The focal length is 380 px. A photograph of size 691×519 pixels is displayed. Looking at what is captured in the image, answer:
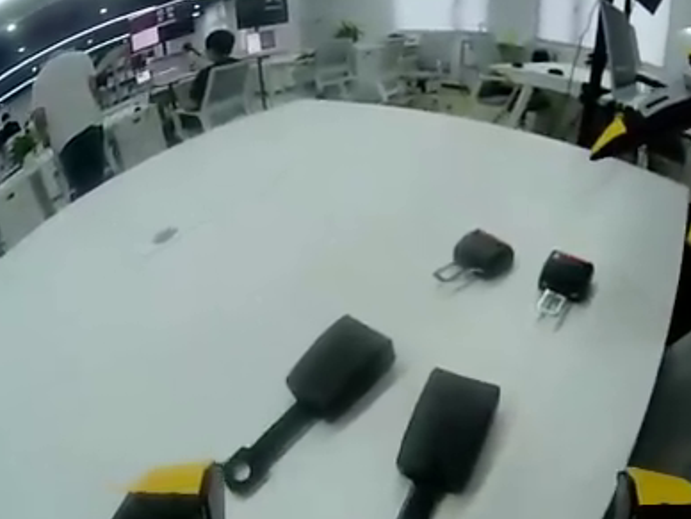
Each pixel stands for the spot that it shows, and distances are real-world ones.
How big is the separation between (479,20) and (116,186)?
4368 mm

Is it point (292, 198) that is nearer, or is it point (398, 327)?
point (398, 327)

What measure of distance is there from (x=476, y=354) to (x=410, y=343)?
0.054 m

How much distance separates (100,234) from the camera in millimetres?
532

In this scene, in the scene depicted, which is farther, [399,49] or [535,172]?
[399,49]

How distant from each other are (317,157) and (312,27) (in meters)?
5.502

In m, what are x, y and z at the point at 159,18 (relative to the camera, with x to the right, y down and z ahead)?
(-2.791, -3.363, 4.069)

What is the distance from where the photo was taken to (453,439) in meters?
0.203

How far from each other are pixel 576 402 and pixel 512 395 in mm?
52

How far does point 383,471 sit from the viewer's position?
0.212 meters

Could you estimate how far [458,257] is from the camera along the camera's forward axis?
36.1 centimetres

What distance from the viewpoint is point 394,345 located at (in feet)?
0.975

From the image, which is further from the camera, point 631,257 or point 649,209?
point 649,209

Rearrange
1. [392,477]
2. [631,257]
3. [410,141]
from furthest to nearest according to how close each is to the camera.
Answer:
[410,141], [631,257], [392,477]

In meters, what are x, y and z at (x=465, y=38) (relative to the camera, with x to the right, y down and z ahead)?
(1.207, -2.481, 3.513)

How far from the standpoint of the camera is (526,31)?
3.298m

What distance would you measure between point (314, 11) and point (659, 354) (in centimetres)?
605.7

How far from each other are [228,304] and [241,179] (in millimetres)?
315

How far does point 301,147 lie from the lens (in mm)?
704

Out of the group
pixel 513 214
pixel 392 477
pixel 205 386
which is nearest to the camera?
pixel 392 477

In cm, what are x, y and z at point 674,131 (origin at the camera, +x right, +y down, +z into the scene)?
(27.9, -12.3, 22.3)

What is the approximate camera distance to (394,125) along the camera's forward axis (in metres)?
0.782

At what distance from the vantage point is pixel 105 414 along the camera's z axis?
254 millimetres
